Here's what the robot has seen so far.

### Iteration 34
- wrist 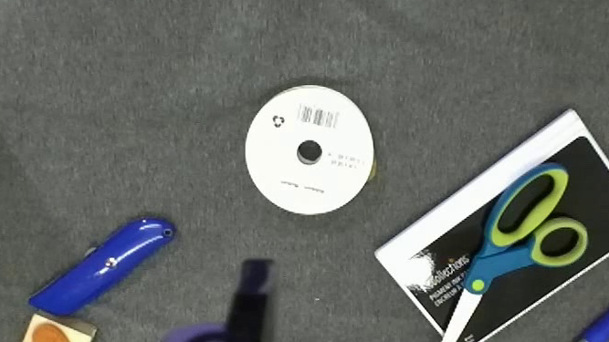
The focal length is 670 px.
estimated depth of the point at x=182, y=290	582 mm.
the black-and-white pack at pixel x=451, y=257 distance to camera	546 mm.

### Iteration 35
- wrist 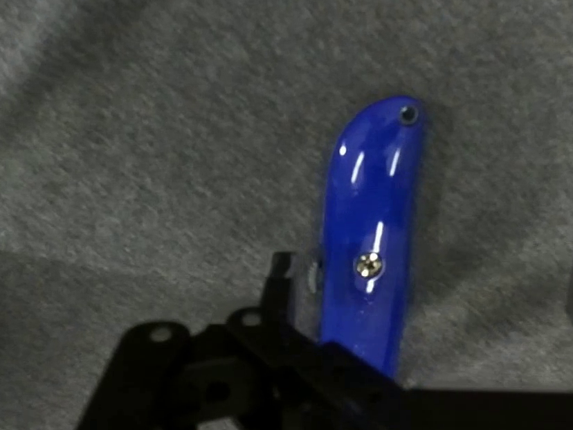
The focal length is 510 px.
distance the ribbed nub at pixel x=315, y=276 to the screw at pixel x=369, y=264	24 mm.
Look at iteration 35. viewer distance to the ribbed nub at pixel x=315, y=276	193 mm.

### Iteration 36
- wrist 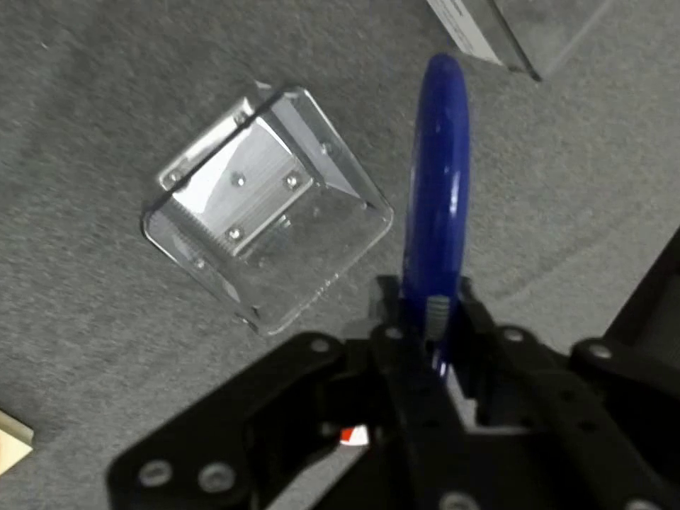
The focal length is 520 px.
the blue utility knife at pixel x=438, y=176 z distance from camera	134 mm.

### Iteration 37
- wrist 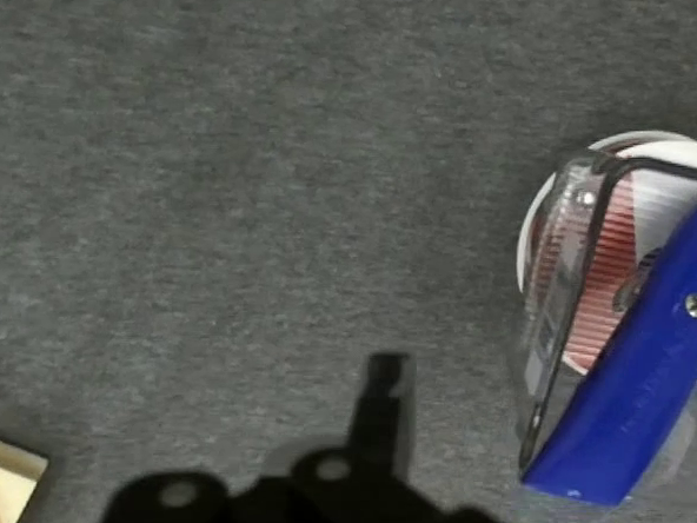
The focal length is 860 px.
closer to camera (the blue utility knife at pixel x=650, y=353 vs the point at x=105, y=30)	The blue utility knife at pixel x=650, y=353.
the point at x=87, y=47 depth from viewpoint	309 mm.
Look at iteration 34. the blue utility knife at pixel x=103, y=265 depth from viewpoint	559 mm.
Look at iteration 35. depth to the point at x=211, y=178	184 mm.
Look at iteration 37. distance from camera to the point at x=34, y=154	319 mm.
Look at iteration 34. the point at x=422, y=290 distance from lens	555 mm.
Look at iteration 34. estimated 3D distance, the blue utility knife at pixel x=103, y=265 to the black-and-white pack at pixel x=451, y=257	288 mm.
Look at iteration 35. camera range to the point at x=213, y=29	166 mm.
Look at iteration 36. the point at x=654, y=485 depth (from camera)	73 mm.
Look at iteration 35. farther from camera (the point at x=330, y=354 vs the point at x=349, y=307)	The point at x=349, y=307.
